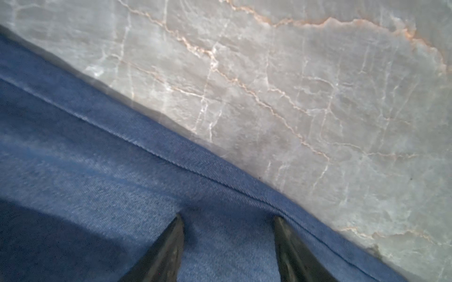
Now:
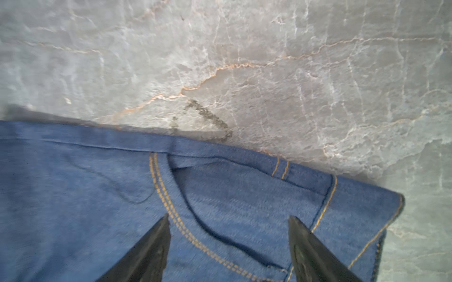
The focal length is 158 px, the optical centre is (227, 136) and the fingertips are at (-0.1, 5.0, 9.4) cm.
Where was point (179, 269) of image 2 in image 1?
out of view
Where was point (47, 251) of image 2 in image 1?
out of view
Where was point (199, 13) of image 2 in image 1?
[424, 182]
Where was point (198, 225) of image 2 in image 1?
out of view
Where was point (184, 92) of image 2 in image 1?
[375, 236]
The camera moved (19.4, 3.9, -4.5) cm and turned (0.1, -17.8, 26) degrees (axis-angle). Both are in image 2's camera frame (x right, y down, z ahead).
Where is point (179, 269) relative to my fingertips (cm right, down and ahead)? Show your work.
Match in image 1: out of view, so can't triangulate
Depth by eye ≈ 13.6 cm
Right of the camera ≈ -4.1 cm
Down from the camera ≈ 10.7 cm
From the fingertips = (right, down, depth) − fingertips = (-4.1, 10.7, 13.6) − (-0.1, 5.0, 9.4) = (-4.0, 5.7, 4.2) cm
Would the fingertips close on that exact spot? no
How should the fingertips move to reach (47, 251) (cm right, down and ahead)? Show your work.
Match in image 1: out of view, so can't triangulate
Depth by eye ≈ 15.1 cm
Right of the camera ≈ -17.2 cm
Down from the camera ≈ 10.3 cm
From the fingertips = (right, down, depth) − fingertips = (-17.2, 10.3, 15.1) − (-0.1, 5.0, 9.4) = (-17.1, 5.3, 5.7) cm
Would the fingertips close on that exact spot? no
